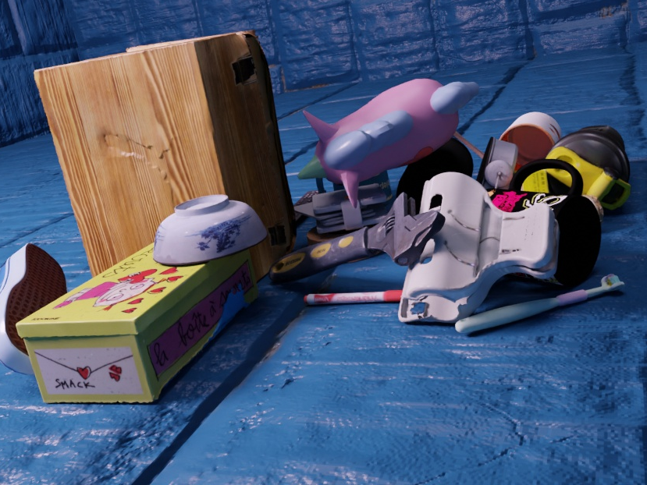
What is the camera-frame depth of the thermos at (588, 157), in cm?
88.8
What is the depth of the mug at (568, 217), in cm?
67.8
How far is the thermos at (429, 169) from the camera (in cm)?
91.0
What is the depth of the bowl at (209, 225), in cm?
70.7
